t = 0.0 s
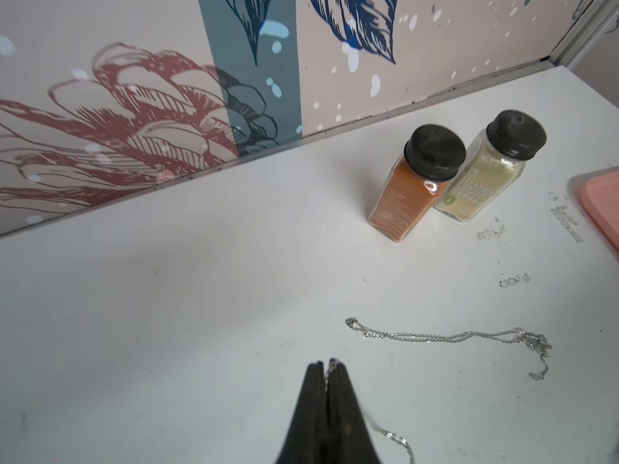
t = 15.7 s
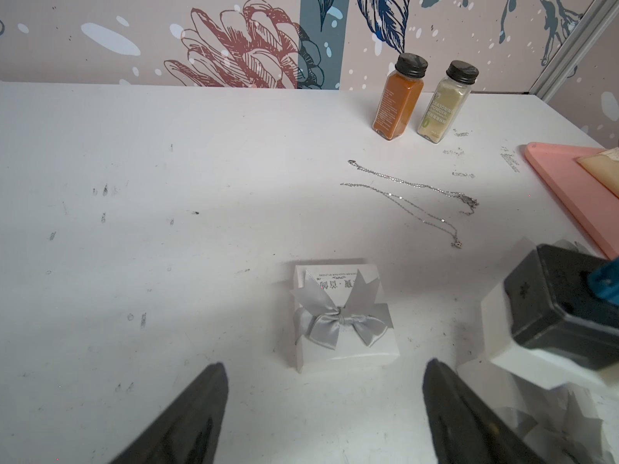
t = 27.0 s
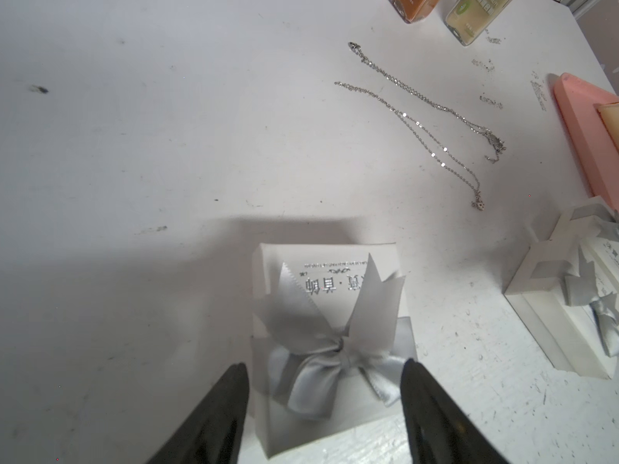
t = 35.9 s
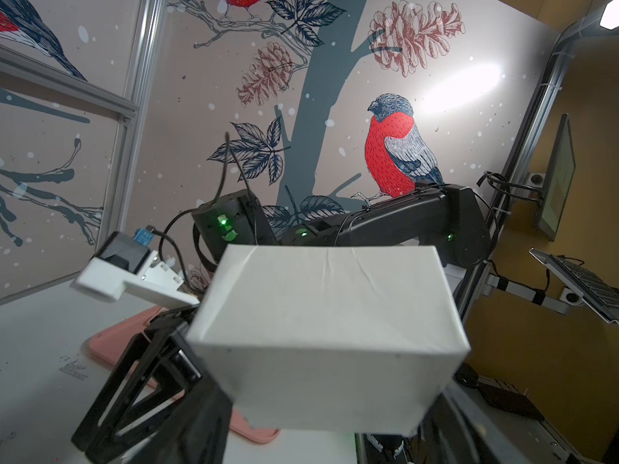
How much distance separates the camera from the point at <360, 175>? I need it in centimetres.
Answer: 70.1 centimetres
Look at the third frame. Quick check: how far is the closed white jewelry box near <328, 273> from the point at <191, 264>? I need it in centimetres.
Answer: 7.1 centimetres
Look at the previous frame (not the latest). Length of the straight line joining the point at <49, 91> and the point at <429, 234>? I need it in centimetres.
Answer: 24.1 centimetres
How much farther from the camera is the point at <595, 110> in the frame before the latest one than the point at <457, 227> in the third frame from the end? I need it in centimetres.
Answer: 5.4 centimetres
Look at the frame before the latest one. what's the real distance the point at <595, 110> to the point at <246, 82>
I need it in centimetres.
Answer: 53.6 centimetres
